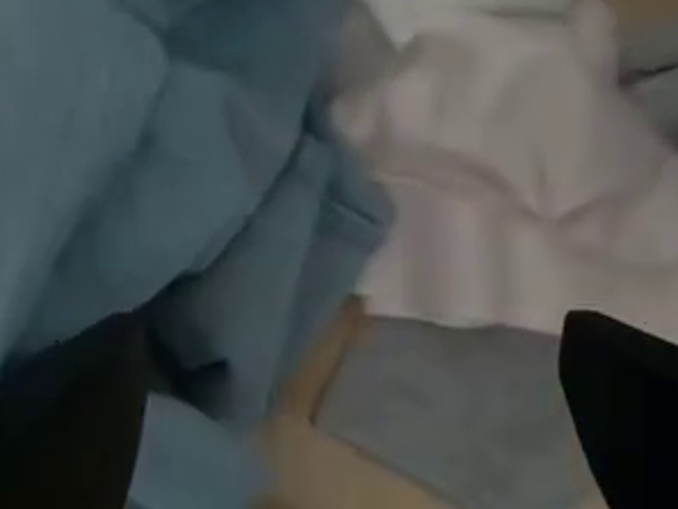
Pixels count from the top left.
Who is nearer to the camera, the pale pink-white garment seen at <553, 206> or the light blue garment seen at <53, 94>? Answer: light blue garment
depth check: point <44, 487> beyond point <405, 46>? Answer: No.
If I'm looking through this camera, how far away is point <288, 163>? In centimeters, please. No need to be exact. Digits only. Answer: 26
